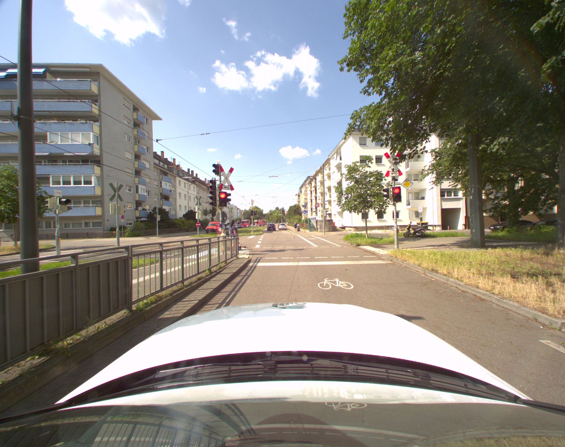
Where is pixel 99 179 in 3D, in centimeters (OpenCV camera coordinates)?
(-2554, -583, 2894)

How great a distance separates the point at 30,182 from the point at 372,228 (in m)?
33.6

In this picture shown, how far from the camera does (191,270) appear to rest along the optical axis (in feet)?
16.2

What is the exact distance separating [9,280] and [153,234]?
36.2 metres

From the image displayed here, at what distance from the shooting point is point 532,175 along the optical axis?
11.8 m

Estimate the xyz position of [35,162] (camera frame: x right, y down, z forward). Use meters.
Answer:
(-2.48, -0.58, 2.09)

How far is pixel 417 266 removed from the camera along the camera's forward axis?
6.33 meters

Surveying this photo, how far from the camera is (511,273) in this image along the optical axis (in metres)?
5.02

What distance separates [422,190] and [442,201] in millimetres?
3617

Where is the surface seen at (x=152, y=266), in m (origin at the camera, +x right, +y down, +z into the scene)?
(-2.28, 0.74, 3.60)

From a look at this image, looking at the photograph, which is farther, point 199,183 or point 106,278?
point 199,183

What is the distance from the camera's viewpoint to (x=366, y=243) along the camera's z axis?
513 inches

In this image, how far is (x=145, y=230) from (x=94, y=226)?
5.99 metres

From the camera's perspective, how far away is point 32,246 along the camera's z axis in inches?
82.2

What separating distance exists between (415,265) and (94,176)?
37445 millimetres

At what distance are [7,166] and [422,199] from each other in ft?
190

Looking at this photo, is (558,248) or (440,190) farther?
(440,190)

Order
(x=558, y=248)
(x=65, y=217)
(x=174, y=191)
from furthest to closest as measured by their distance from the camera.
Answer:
(x=174, y=191), (x=65, y=217), (x=558, y=248)

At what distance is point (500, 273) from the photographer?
196 inches

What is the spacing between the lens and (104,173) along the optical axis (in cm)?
2912

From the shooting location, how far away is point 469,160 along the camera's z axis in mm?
9462

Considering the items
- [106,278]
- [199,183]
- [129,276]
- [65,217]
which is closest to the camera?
[106,278]

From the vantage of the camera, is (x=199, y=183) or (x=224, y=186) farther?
(x=199, y=183)
